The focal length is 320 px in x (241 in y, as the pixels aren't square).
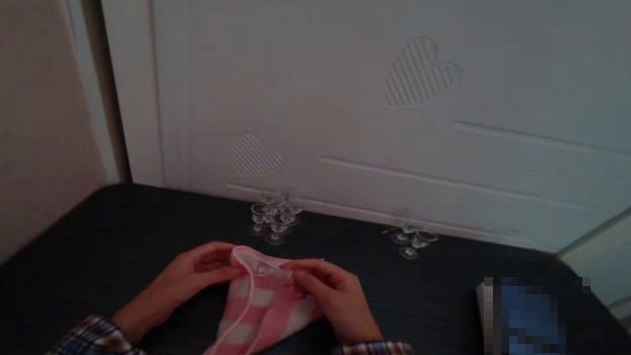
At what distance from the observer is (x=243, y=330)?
299 millimetres

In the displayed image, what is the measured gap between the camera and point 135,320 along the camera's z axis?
0.26 metres

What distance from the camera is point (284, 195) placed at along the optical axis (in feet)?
1.65

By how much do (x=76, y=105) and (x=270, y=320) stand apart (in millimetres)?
414

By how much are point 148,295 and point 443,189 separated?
417 millimetres

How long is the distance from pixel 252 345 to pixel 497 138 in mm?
428

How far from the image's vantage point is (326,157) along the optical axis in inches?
18.79

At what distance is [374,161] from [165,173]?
33.1 centimetres

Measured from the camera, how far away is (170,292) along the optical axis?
28.6 cm

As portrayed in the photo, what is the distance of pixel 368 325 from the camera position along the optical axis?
0.966 feet

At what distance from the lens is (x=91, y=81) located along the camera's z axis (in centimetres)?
39.2

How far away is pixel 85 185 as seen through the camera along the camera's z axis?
450mm

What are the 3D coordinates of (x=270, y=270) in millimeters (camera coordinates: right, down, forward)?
(-50, 136, 343)

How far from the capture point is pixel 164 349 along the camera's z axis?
291 mm

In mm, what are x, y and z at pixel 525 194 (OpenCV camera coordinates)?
(296, 33, 491)

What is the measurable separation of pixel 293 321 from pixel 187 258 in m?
0.15

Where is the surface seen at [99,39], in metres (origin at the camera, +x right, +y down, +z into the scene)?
(-0.250, -0.213, 0.365)

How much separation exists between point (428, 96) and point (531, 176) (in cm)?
21.4

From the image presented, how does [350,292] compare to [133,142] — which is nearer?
[350,292]
